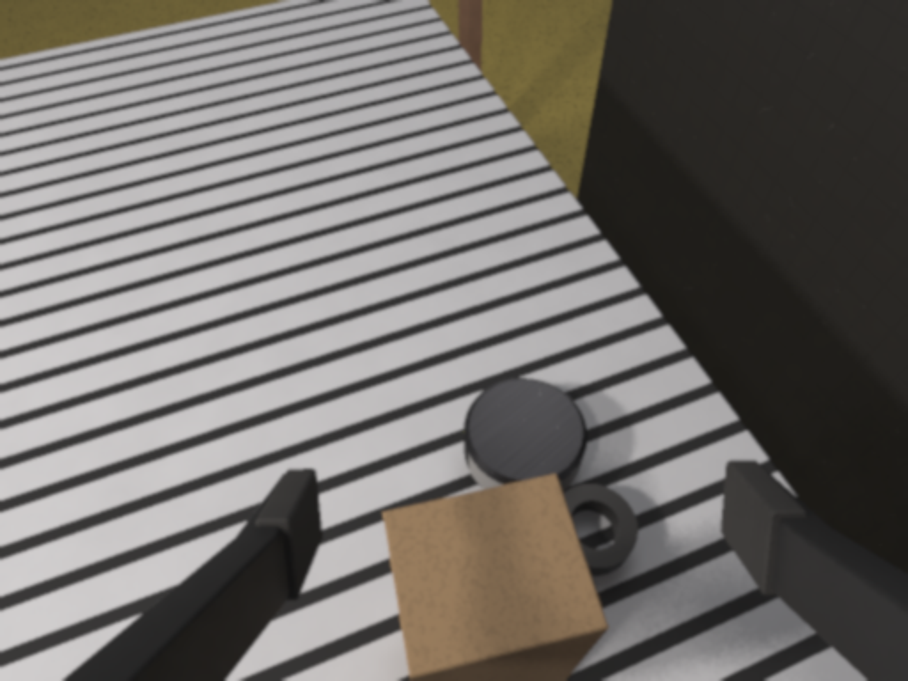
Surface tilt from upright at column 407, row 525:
90 degrees
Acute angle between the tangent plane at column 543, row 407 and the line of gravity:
90 degrees
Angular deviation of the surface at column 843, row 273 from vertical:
0 degrees
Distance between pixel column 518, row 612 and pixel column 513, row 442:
19 centimeters
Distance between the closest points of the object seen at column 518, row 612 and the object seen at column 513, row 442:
5 centimeters
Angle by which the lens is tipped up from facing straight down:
36 degrees
